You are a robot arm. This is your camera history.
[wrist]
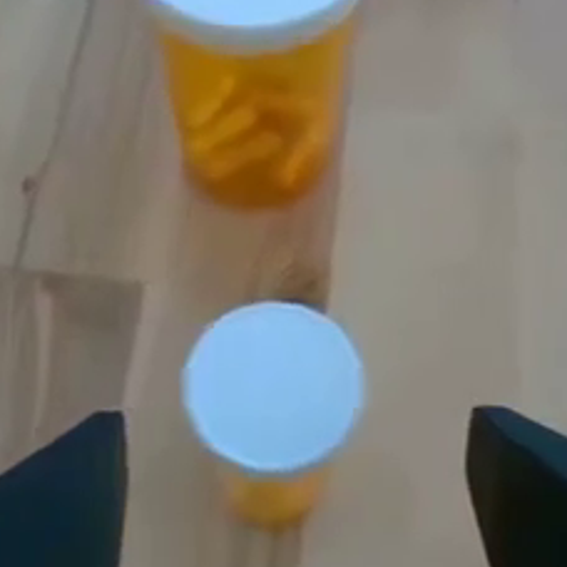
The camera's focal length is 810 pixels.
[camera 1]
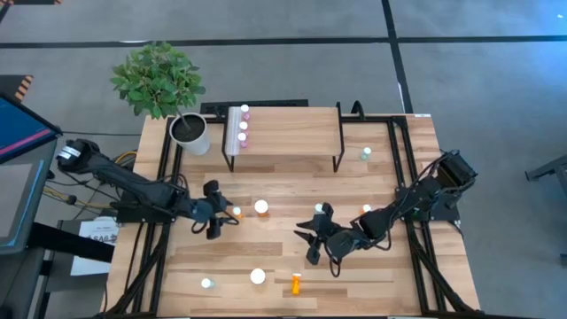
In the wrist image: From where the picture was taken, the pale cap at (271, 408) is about 5 inches away.
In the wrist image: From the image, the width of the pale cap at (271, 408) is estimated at 1 inch.
